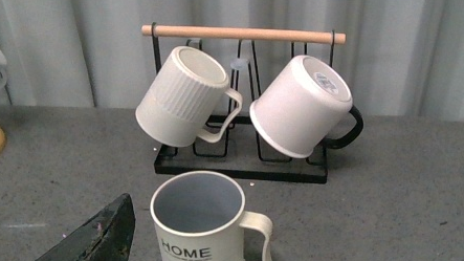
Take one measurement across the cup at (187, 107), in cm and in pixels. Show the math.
Real size ~ 11.5 cm
Opposite edges: (164, 143), (218, 62)
Apparent size = sqrt((218 - 164)**2 + (143 - 62)**2) = 97 px
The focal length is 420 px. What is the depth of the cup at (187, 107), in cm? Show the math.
Depth = focal length * real size / apparent size = 420 * 11.5 / 97 = 49.8 cm
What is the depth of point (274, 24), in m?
0.67
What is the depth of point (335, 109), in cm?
45.2
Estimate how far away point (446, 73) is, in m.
0.69
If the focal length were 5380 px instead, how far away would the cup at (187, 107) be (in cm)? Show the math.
Depth = focal length * real size / apparent size = 5380 * 11.5 / 97 = 637.8 cm
